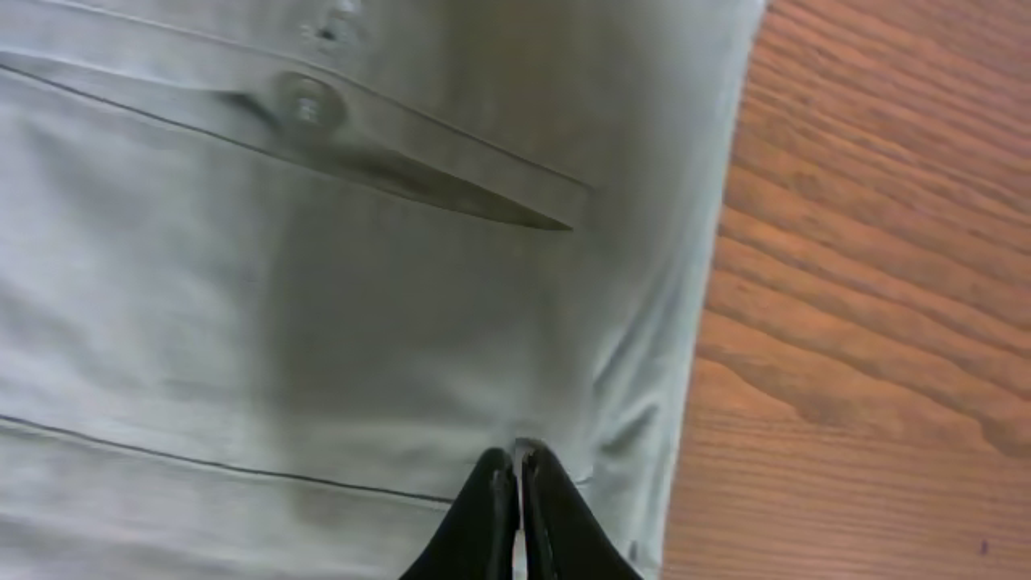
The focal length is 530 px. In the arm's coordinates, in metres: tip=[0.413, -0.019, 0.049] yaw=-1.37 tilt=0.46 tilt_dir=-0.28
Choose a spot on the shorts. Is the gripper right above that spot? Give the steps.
Shorts: at (242, 290)
Spot straight below the gripper: (479, 411)
Error right in the image ≈ -0.056 m
Error up in the image ≈ 0.033 m
Image right, in the arm's axes = (cos(yaw), sin(yaw)) = (cos(-1.37), sin(-1.37)) = (0.199, -0.980)
Image up, in the arm's axes = (-sin(yaw), cos(yaw)) = (0.980, 0.199)
Move = error right × image right + error up × image up = -0.056 × (0.199, -0.980) + 0.033 × (0.980, 0.199) = (0.021, 0.061) m
New position = tip + move = (0.413, -0.019) + (0.021, 0.061) = (0.434, 0.042) m
Length of the move = √(0.021² + 0.061²) = 0.065 m
Lined up (within 0.02 m)? 0.065 ≥ 0.02, so no
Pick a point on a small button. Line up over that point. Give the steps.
Small button: at (306, 105)
Spot straight below the gripper: (479, 411)
Error right in the image ≈ -0.041 m
Error up in the image ≈ 0.075 m
Image right, in the arm's axes = (cos(yaw), sin(yaw)) = (cos(-1.37), sin(-1.37)) = (0.199, -0.980)
Image up, in the arm's axes = (-sin(yaw), cos(yaw)) = (0.980, 0.199)
Move = error right × image right + error up × image up = -0.041 × (0.199, -0.980) + 0.075 × (0.980, 0.199) = (0.065, 0.055) m
New position = tip + move = (0.413, -0.019) + (0.065, 0.055) = (0.478, 0.036) m
Length of the move = √(0.065² + 0.055²) = 0.085 m
Already lined up (within 0.02 m)? 0.085 ≥ 0.02, so no
